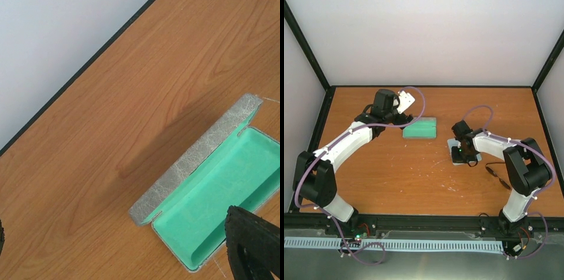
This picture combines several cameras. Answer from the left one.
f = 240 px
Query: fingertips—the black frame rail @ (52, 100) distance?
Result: 0.40 meters
